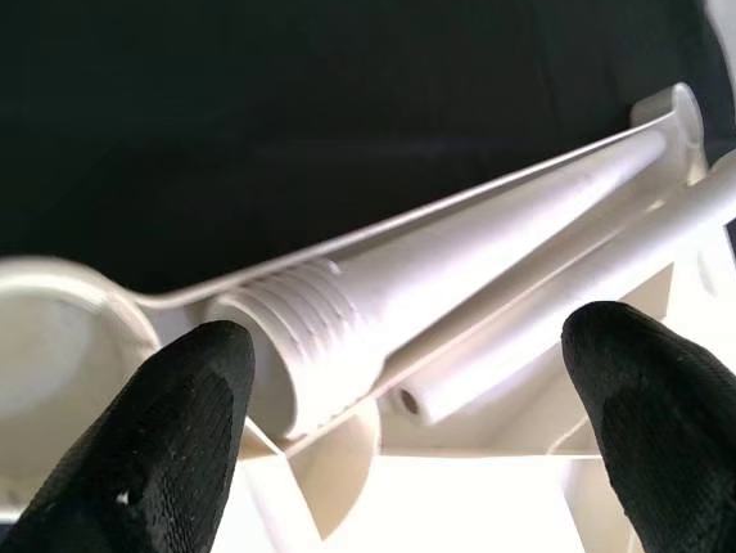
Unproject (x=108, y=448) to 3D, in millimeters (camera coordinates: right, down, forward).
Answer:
(-31, 20, 61)

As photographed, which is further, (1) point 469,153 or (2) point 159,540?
(1) point 469,153

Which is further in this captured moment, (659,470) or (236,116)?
(236,116)

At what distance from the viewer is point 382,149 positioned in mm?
235

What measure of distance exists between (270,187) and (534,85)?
8.03 inches

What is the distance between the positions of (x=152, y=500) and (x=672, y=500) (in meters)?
0.066

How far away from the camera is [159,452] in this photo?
0.208 ft

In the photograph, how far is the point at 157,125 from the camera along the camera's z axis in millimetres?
180

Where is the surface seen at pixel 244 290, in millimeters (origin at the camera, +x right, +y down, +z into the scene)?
(-33, 4, 142)

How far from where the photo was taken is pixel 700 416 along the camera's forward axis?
6.4 centimetres

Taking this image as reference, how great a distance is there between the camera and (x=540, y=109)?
1.041ft

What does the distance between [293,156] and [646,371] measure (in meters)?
0.165

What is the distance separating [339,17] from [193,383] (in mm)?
211

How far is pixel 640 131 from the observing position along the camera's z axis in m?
0.352

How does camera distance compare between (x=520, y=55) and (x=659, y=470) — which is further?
(x=520, y=55)

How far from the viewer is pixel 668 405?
6.8cm

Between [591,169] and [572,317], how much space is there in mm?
194

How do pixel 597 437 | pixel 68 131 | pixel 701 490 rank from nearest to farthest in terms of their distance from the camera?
pixel 701 490, pixel 597 437, pixel 68 131

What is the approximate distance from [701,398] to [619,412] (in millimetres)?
17

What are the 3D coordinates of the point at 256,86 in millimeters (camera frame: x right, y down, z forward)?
(-44, -75, 206)

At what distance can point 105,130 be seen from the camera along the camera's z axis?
0.555ft

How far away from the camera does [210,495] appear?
0.078 m

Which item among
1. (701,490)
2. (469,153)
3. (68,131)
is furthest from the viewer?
(469,153)
